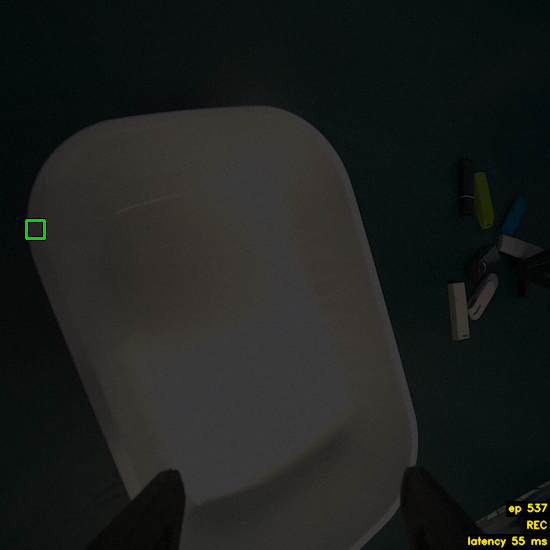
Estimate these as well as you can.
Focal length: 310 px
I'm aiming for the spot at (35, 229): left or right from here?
Should be left.
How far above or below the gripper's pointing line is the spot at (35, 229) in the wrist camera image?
Approximately 5.3 cm up.
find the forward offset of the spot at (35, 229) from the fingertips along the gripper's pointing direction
Around 5.3 cm to go.
